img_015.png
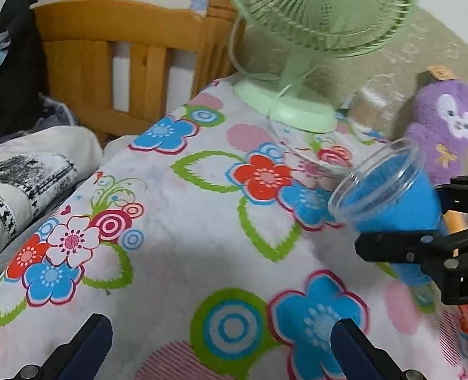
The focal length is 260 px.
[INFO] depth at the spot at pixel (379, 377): 5.8cm
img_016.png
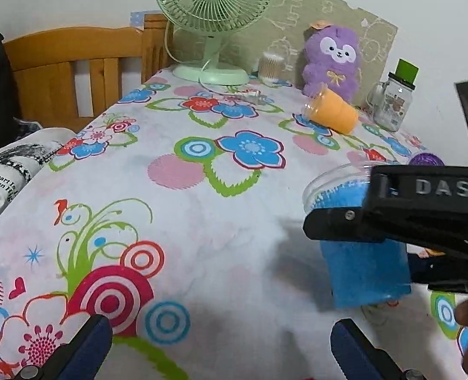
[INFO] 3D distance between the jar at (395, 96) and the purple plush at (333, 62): 16.5cm
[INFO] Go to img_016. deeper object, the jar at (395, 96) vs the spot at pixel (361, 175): The jar at (395, 96)
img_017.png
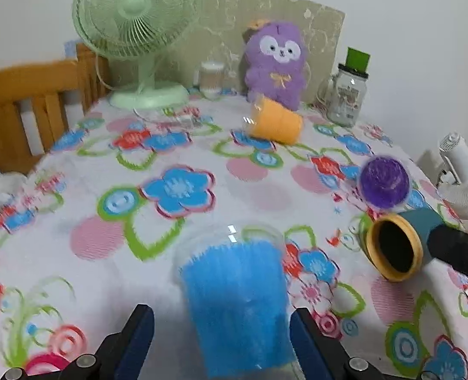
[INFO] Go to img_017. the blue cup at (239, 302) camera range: 12.7cm
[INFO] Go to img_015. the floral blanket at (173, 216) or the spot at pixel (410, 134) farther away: The spot at pixel (410, 134)
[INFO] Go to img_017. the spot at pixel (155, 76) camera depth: 60.6cm
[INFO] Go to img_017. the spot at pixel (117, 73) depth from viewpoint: 58.1cm
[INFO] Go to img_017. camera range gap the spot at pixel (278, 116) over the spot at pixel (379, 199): 5.0cm
